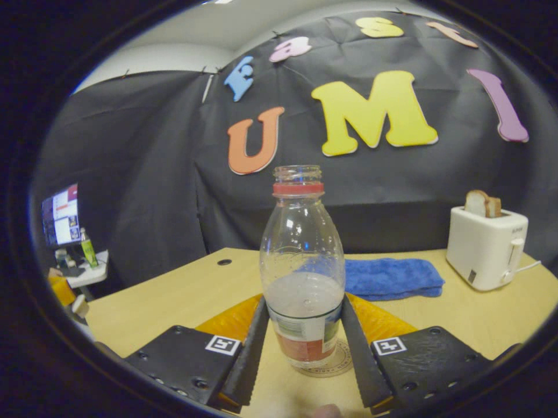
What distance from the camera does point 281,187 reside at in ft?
0.36

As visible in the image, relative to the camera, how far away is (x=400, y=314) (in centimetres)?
23.0

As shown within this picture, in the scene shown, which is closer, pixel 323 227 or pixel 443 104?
pixel 323 227

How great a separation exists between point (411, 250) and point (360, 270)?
0.730ft

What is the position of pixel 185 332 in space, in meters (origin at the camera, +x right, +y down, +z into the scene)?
(-0.052, 0.071, 0.067)

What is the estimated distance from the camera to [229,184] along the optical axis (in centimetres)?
89.4

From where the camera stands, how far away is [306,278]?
101 millimetres

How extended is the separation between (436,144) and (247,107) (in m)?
0.90

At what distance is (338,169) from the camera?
0.56 meters

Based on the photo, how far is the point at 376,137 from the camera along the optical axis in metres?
0.47

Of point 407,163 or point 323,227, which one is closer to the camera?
point 323,227

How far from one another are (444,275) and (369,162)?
0.42 metres

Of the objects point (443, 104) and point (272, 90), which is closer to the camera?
point (443, 104)

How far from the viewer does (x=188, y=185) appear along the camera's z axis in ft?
3.46

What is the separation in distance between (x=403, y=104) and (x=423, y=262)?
52.7cm

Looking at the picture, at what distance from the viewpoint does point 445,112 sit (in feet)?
0.99

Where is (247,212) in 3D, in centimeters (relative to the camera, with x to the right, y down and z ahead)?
(-14.4, 1.6, 84.0)
